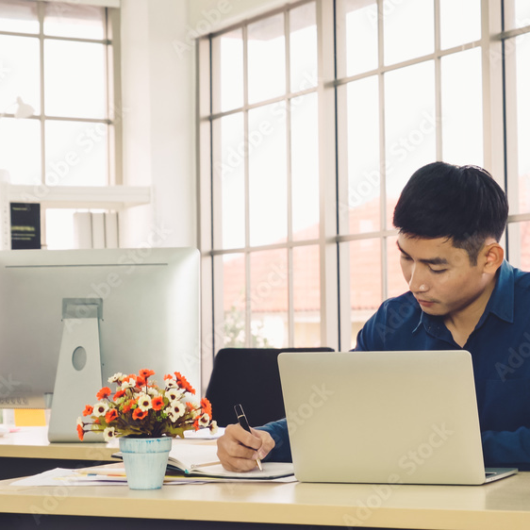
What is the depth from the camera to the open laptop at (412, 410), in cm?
148.4
